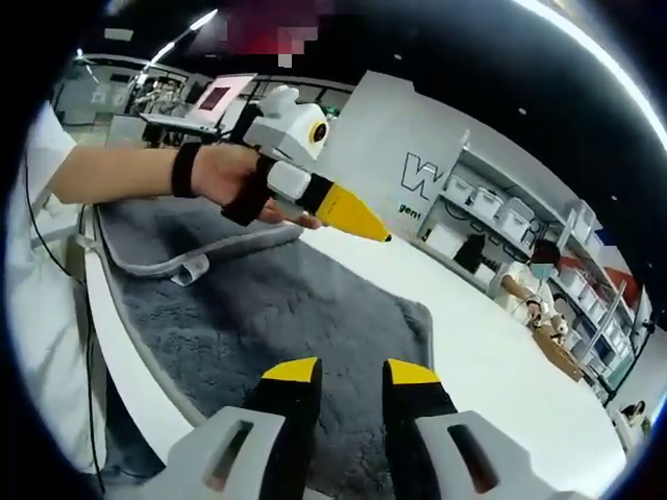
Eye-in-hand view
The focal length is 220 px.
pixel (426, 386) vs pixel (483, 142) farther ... Pixel (483, 142)
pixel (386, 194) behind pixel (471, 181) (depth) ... 1.7 feet
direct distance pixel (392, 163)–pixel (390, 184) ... 1.0 feet
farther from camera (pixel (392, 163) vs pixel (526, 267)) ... Pixel (392, 163)
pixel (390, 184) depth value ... 9.1 feet
